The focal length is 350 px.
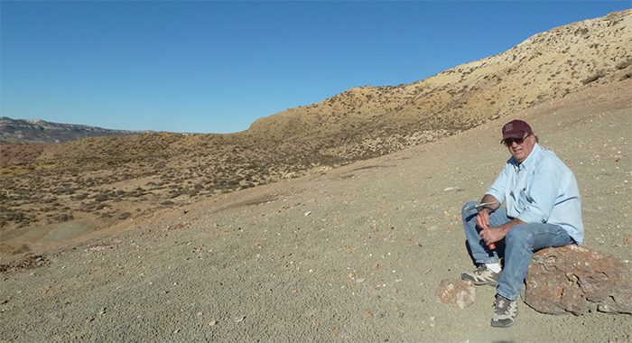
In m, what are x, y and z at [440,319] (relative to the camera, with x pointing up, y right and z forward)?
(-1.57, 1.32, 3.74)

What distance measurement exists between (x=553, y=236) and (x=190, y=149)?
59148 millimetres

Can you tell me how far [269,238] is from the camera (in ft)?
24.5

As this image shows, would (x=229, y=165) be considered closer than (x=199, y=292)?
No

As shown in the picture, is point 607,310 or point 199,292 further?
point 199,292

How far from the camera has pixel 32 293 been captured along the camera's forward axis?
613cm

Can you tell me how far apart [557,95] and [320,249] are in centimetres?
4093

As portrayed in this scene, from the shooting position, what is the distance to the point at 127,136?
230 feet

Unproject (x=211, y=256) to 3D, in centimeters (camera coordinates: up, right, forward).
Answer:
(-163, -200, 673)

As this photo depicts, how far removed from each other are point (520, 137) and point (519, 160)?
1.02 feet

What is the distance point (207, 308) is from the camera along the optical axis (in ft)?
14.7

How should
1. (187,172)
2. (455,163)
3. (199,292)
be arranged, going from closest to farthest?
(199,292) → (455,163) → (187,172)

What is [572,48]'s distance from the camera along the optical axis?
147 feet

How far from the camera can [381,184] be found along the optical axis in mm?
11703

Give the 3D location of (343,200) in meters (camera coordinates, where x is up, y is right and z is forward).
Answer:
(-0.85, 0.80, 10.18)

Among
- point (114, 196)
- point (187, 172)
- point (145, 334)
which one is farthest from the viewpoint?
point (187, 172)

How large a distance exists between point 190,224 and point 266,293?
6.85 metres

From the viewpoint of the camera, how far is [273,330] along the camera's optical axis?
3.88 meters

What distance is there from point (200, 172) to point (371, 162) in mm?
18488

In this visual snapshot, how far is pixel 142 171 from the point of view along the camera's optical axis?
3550 cm

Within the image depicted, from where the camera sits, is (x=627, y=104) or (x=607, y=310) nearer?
(x=607, y=310)

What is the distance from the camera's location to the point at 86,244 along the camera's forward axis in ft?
34.9

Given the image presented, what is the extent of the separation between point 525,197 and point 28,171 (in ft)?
194
